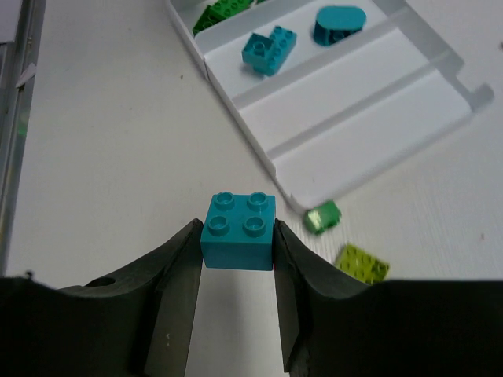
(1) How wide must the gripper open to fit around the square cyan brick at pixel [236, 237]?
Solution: Approx. 0.031 m
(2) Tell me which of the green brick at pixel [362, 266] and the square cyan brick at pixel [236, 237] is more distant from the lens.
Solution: The green brick
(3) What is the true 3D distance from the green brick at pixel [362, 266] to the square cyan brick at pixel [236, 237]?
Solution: Approx. 0.220 m
